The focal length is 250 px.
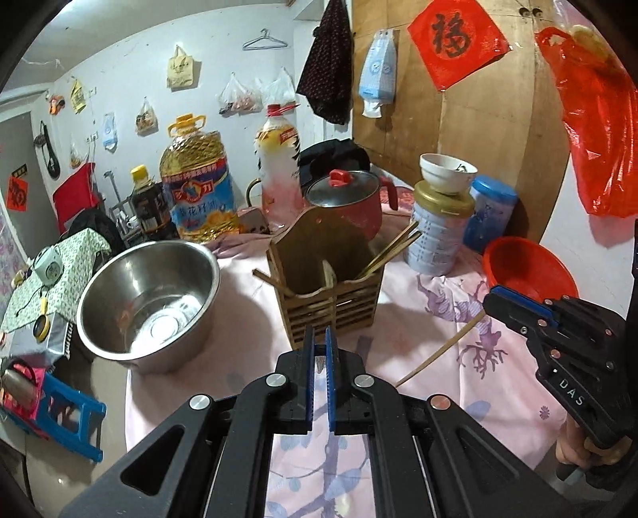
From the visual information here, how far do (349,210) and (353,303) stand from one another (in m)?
0.210

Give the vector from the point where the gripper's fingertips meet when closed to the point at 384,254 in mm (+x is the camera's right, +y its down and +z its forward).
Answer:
(84, -57, 182)

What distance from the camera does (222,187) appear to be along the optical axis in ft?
1.675

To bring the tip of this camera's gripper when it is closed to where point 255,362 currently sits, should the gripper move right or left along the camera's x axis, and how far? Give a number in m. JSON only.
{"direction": "left", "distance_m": 0.100}

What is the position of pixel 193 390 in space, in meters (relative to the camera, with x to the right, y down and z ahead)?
(-0.193, 0.181, 0.307)

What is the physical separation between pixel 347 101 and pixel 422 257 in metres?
1.068

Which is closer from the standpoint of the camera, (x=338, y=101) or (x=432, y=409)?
(x=432, y=409)

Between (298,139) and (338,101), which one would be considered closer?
(298,139)

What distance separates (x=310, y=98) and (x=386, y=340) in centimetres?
127.0

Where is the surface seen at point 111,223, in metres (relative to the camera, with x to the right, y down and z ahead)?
(-1.925, -0.439, 1.617)

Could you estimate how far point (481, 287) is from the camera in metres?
0.444

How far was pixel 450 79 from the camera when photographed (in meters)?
0.496

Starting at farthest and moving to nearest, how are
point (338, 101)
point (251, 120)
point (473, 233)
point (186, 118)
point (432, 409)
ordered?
point (251, 120) > point (338, 101) > point (473, 233) > point (186, 118) > point (432, 409)

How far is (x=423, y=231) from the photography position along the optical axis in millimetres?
449

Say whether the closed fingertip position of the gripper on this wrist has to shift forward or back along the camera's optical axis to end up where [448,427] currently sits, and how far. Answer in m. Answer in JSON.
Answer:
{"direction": "back", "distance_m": 0.078}

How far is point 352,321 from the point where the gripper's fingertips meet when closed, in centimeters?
25.4

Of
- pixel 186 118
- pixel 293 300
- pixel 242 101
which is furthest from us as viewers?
pixel 242 101

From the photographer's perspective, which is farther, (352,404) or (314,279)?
(314,279)

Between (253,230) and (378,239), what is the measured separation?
312 mm

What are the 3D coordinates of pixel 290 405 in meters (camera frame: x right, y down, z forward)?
(-0.010, 0.044, 0.071)

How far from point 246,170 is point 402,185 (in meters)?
1.957

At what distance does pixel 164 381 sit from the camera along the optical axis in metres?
0.306

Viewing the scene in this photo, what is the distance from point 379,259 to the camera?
31.9cm

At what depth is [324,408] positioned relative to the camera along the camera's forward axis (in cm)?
29.6

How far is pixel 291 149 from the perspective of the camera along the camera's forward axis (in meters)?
0.489

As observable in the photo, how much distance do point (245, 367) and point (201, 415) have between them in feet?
1.037

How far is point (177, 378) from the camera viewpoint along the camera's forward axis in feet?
1.036
